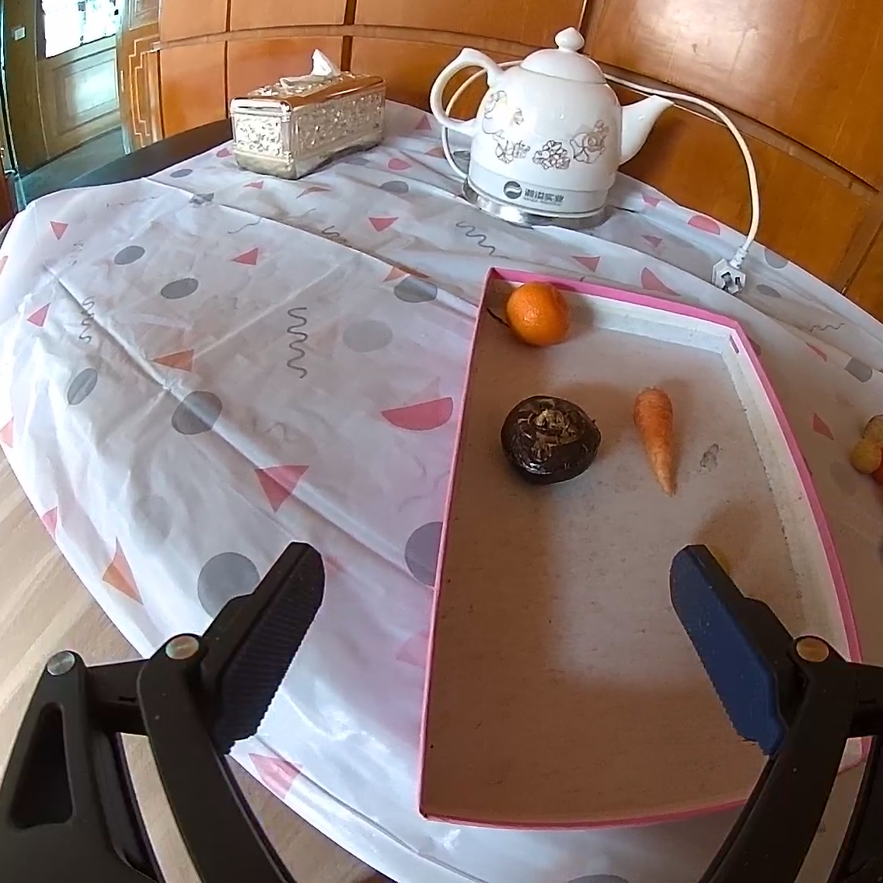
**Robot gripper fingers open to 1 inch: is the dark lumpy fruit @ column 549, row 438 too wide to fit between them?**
Yes

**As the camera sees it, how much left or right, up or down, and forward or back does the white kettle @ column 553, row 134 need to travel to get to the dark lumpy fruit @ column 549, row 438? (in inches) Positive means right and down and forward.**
(-1.1, 10.1, -5.9)

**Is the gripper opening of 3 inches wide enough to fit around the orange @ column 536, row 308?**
Yes

